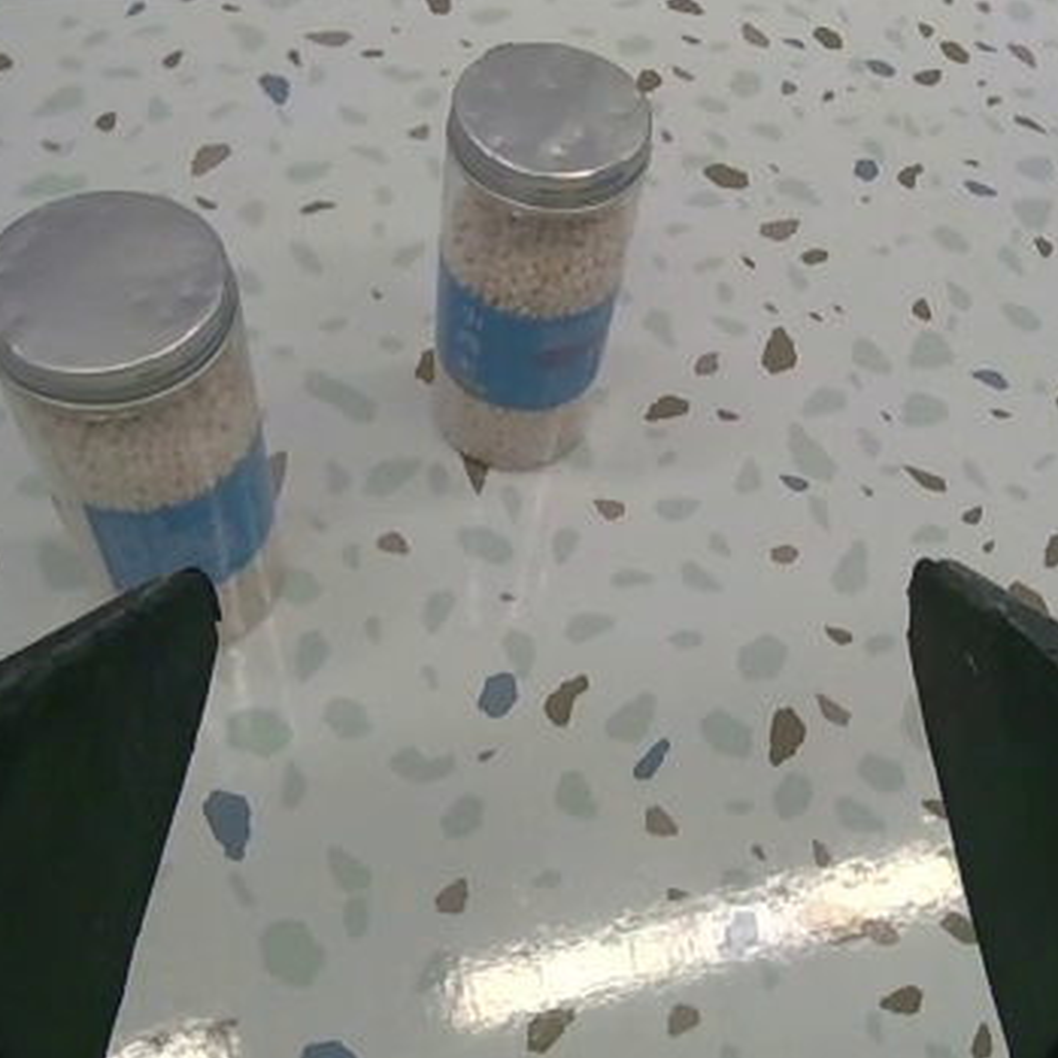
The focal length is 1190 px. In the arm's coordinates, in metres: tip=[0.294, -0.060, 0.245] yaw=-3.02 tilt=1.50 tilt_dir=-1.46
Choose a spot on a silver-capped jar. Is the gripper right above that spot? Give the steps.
Silver-capped jar: at (544, 119)
Where the gripper would land: (479, 980)
Error right in the picture: about -0.001 m
Error up in the picture: about 0.190 m
Picture right, in the arm's axes = (cos(yaw), sin(yaw)) = (cos(-3.02), sin(-3.02)) = (-0.993, -0.121)
Picture up, in the arm's axes = (-sin(yaw), cos(yaw)) = (0.121, -0.993)
Move = error right * picture right + error up * picture up = -0.001 * (-0.993, -0.121) + 0.190 * (0.121, -0.993) = (0.024, -0.189) m
Target = tip + move = (0.294, -0.060) + (0.024, -0.189) = (0.318, -0.249) m
Length of the move = sqrt(0.024^2 + (-0.189)^2) = 0.191 m
Lined up (within 0.02 m)? 0.191 >= 0.02, so no
